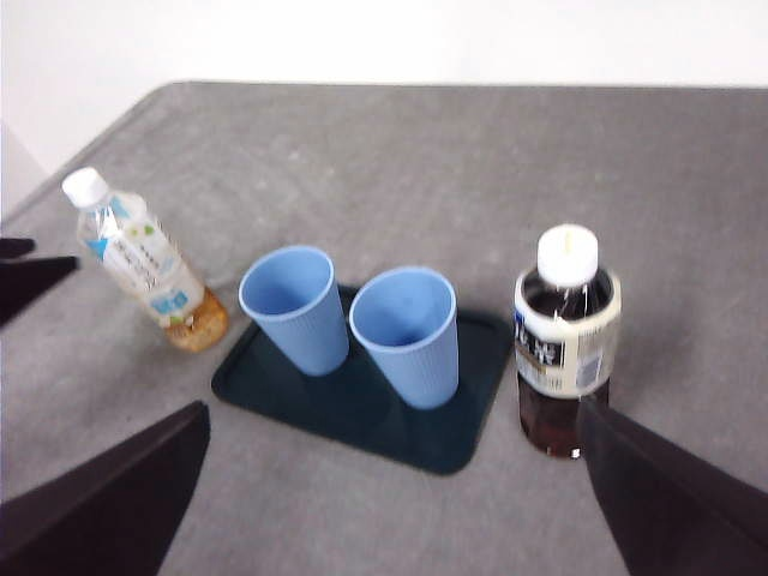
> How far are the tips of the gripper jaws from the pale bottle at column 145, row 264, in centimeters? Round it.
42 centimeters
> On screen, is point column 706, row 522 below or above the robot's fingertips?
below
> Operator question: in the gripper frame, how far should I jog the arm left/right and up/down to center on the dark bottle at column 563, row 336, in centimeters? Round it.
right by 9 centimeters and down by 6 centimeters
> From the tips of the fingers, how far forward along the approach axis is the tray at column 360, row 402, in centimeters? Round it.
31 centimeters
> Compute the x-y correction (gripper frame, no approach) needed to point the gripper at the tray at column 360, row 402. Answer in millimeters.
left by 30 millimeters and down by 200 millimeters
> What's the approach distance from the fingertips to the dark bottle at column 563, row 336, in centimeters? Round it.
17 centimeters
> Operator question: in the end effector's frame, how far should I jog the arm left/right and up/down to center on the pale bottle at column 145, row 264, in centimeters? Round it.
left by 22 centimeters and down by 8 centimeters
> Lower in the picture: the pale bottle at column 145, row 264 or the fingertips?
the fingertips
